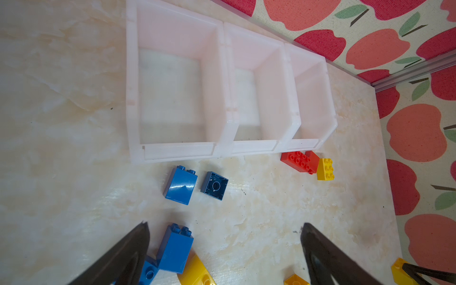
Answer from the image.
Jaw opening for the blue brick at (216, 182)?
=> ~3.6 cm.
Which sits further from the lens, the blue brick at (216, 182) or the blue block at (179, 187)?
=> The blue brick.
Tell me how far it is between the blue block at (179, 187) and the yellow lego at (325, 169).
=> ~32.8 cm.
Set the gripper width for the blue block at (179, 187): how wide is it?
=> ~3.4 cm.
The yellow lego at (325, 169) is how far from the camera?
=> ~36.4 cm.
